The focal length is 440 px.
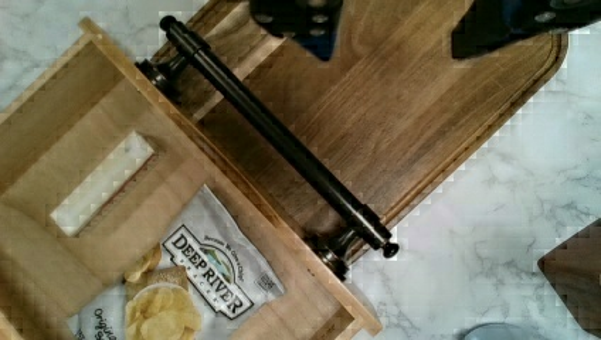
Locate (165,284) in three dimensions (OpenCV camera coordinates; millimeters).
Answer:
(-131, 110, 405)

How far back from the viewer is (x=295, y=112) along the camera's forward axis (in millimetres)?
465

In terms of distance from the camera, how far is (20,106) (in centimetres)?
38.8

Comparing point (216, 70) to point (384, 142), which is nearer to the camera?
point (216, 70)

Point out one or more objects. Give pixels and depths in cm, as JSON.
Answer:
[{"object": "dark cutting board", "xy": [425, 121], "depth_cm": 45.4}, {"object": "black bar handle", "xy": [277, 139], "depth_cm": 39.1}]

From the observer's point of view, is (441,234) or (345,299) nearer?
(345,299)

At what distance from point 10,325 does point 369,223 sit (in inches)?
12.46

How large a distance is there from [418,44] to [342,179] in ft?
0.54

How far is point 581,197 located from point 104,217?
0.49 meters

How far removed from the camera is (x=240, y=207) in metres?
0.44

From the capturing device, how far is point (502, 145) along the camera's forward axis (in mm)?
460

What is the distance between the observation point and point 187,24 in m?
0.48

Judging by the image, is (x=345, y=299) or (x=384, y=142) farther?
(x=384, y=142)

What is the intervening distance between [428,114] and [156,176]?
0.946 feet

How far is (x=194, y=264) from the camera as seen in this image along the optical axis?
40.9 cm

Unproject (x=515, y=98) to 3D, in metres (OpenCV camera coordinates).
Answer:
(0.215, -0.069, 0.454)

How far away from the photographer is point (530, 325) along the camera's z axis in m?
0.44

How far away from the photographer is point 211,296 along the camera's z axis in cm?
39.9
